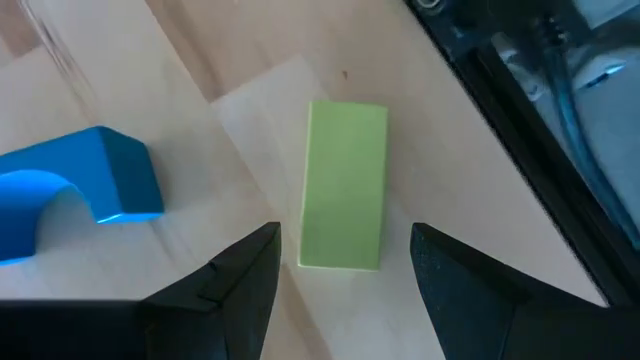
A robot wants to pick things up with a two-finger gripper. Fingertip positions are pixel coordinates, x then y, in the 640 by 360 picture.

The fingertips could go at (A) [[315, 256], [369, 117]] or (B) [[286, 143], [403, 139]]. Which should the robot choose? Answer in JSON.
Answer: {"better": "B", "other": "too_narrow"}

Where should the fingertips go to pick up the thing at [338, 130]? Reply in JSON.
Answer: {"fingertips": [[275, 182], [408, 191]]}

